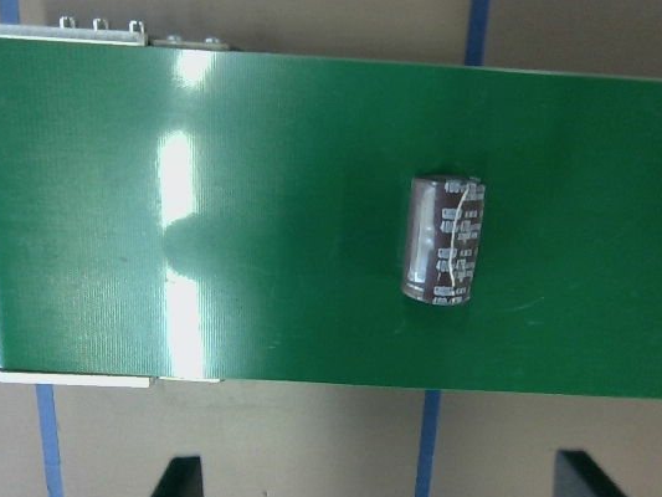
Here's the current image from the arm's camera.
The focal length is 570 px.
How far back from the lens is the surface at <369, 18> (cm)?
30 cm
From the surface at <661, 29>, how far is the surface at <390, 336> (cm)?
22 cm
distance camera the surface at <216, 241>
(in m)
0.26 m
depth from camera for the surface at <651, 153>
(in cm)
25 cm
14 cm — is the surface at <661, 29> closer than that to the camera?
no
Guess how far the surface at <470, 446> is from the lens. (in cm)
37 cm
